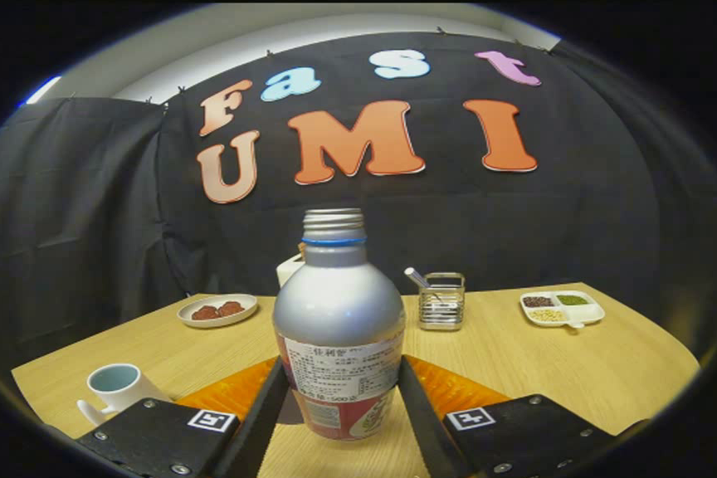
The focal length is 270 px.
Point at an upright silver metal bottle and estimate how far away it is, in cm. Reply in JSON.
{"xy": [338, 323], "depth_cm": 10.5}
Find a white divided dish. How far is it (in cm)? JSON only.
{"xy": [562, 308], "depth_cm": 37.5}
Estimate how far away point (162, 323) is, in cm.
62.5
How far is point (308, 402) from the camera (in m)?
0.125
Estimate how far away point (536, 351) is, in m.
0.300
